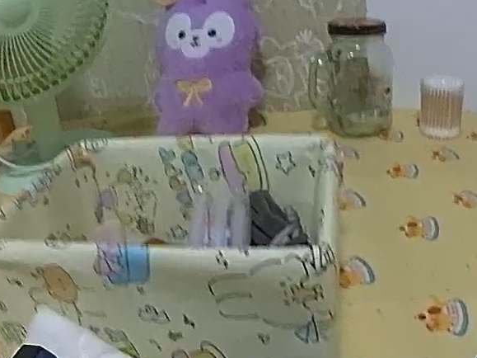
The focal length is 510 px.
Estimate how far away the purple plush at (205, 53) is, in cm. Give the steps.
Actual size: about 12.2 cm
Opposite edges: (157, 55), (253, 52)
Size in the image = sqrt((253 - 157)^2 + (55 - 52)^2) = 96 px
Depth = focal length * actual size / size in the image = 510 * 12.2 / 96 = 64.8 cm
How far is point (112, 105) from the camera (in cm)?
73.2
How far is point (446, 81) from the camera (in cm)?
58.1
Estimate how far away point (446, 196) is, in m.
0.46
